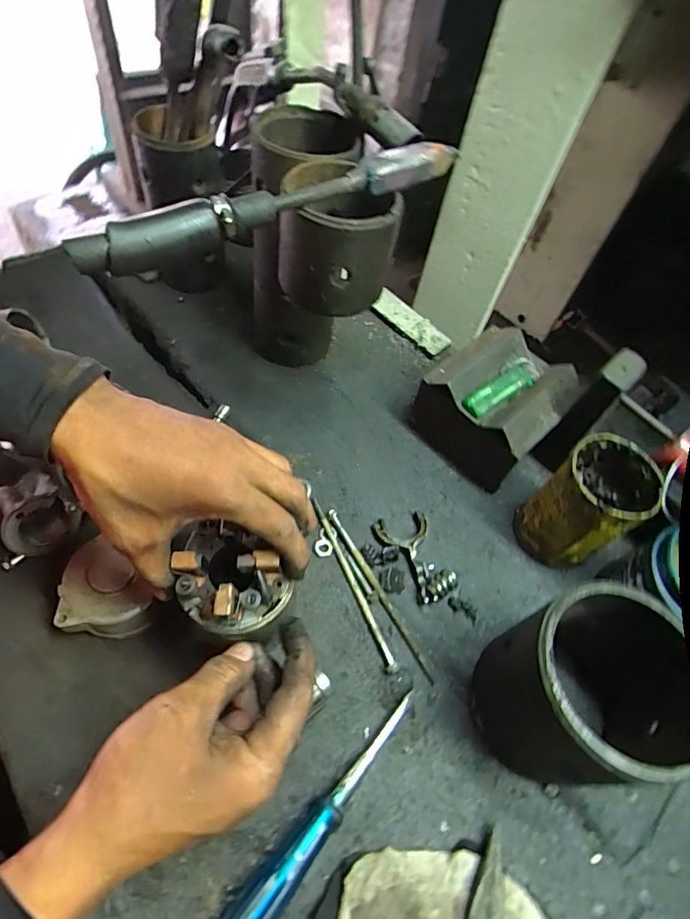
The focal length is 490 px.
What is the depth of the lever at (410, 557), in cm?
43.5
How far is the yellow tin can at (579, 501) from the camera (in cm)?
42.9
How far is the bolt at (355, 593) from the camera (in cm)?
42.2
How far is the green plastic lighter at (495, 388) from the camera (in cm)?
45.9
